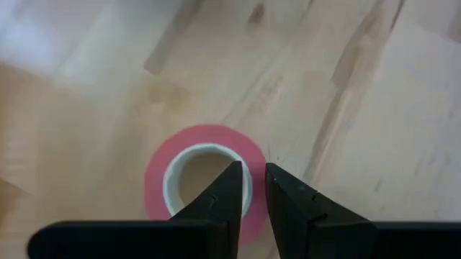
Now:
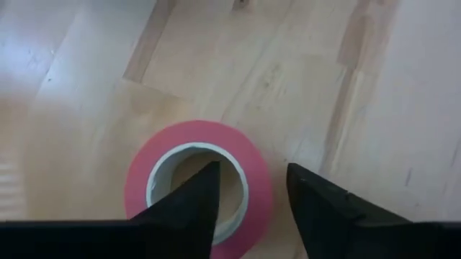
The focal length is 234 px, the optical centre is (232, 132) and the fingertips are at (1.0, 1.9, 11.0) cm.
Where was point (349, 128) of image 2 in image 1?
[335, 138]
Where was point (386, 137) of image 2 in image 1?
[364, 149]
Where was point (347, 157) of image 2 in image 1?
[330, 162]
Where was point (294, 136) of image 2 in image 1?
[287, 140]
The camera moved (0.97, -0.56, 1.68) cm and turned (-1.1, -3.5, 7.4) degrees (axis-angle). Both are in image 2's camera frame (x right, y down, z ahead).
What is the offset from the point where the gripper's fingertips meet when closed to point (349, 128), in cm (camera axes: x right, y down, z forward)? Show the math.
In image 1: (335, 138)
Lens distortion: small
Corrected for the turn = (335, 138) rotated by (1.1, 3.5, -7.4) degrees = (352, 119)
Parallax in y = 119 − 128 = -9 px, too small to triangulate
Estimated depth ≈ 12.4 cm
Right of the camera = (x − centre x) × depth / focal length = (349 − 232) × 12.4 / 234 = 6.2 cm
Down from the camera = (y − centre y) × depth / focal length = (128 − 132) × 12.4 / 234 = -0.2 cm
From the fingertips = (right, down, depth) − fingertips = (6.2, -0.2, 12.4) − (1.0, 1.9, 11.0) = (5.2, -2.1, 1.4) cm
Between the fingers? no
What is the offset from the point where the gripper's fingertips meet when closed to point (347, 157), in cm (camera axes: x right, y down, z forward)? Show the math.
In image 1: (330, 162)
Lens distortion: small
Corrected for the turn = (330, 162) rotated by (1.1, 3.5, -7.4) degrees = (350, 144)
Parallax in y = 144 − 157 = -13 px
Pixels from centre = 144 − 132 = 12 px
Depth = (focal length × move down − pixels from centre × move ahead) / parallax = (234 × (-0.56) − 12 × 1.68) / (-13) = (-131.04 − 20.16) / (-13) = -151.2 / (-13) = 11.6 cm
Right of the camera = (x − centre x) × depth / focal length = (347 − 232) × 11.6 / 234 = 5.7 cm
Down from the camera = (y − centre y) × depth / focal length = (157 − 132) × 11.6 / 234 = 1.2 cm
From the fingertips = (right, down, depth) − fingertips = (5.7, 1.2, 11.6) − (1.0, 1.9, 11.0) = (4.7, -0.7, 0.6) cm
Between the fingers? maybe
